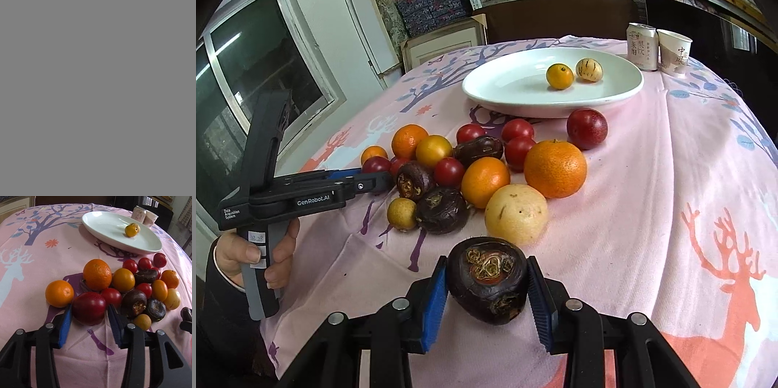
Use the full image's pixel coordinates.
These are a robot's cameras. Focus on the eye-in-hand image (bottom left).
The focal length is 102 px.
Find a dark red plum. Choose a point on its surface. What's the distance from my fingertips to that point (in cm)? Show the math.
Where the fingertips would meet: pixel (89, 308), depth ~ 13.1 cm
Dark red plum: pixel (89, 307), depth ~ 10.4 cm
Forward = object depth - fingertip depth = 10.4 - 13.1 = -2.7 cm
Right of the fingertips ~ -0.1 cm
Down from the fingertips ~ -0.8 cm
Straight-line distance = sqrt(forward**2 + right**2 + down**2) = sqrt((-2.7)**2 + (-0.1)**2 + (-0.8)**2) = 2.8 cm
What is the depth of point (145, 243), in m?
0.27
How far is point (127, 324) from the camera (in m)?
0.08
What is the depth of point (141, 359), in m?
0.04
